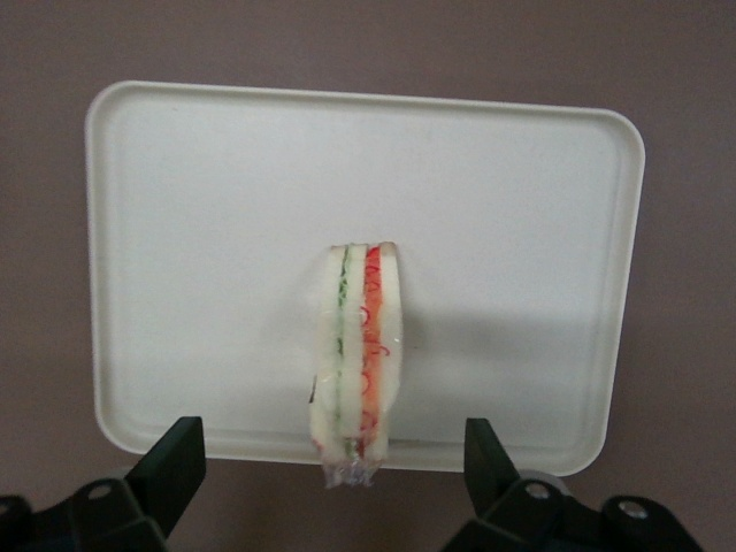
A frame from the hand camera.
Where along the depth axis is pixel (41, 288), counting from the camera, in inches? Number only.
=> 12.9
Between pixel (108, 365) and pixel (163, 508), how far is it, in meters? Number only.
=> 0.254
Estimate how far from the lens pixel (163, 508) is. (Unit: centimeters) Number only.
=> 12.1
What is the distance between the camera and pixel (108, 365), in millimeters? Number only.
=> 333
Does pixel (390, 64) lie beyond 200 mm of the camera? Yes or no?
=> Yes
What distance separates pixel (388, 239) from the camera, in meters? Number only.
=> 0.319
